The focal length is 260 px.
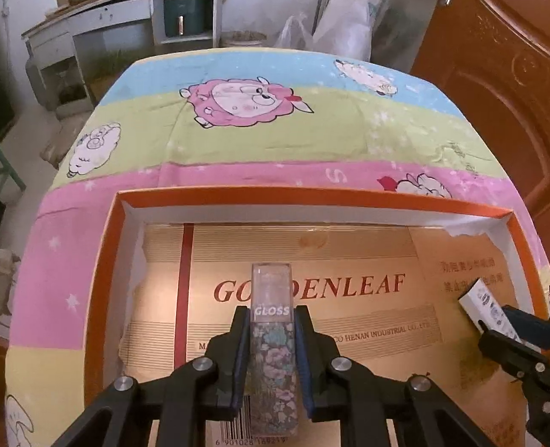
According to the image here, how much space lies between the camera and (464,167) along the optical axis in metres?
0.236

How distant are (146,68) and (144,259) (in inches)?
12.03

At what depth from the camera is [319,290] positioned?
138 mm

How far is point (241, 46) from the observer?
124.6 centimetres

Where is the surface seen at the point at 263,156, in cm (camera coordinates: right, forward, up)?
(-0.9, 19.7, 5.2)

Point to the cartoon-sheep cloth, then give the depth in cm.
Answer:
(275,149), 20.3 cm

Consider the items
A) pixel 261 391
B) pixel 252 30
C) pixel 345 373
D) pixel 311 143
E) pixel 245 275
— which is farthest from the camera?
pixel 252 30

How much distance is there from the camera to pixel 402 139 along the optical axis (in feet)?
0.780

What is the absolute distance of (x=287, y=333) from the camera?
4.10 inches

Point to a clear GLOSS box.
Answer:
(273, 344)

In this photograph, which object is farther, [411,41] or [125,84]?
[411,41]

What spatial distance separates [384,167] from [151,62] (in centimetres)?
35.0

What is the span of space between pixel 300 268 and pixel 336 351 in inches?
2.45

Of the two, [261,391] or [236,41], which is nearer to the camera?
[261,391]

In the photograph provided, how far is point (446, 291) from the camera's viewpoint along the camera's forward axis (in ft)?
0.475

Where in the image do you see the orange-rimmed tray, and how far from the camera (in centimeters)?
[314,198], 14.3 centimeters

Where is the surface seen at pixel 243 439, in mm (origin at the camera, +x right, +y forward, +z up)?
(-14, 89, -99)

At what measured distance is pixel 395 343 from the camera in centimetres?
12.3

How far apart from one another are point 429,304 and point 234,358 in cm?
12.6

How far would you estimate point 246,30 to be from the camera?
138.8 cm
